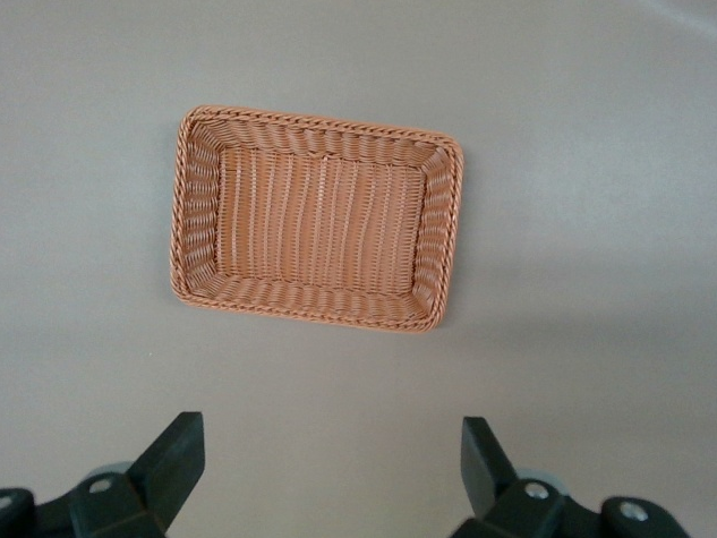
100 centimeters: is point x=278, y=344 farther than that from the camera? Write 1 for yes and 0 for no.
0
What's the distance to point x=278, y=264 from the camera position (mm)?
597 millimeters
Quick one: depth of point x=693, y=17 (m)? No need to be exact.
0.56 meters
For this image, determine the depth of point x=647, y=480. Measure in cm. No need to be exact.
63 centimeters
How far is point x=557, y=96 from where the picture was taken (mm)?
576 millimeters
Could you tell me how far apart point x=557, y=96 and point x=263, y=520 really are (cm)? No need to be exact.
73 centimeters
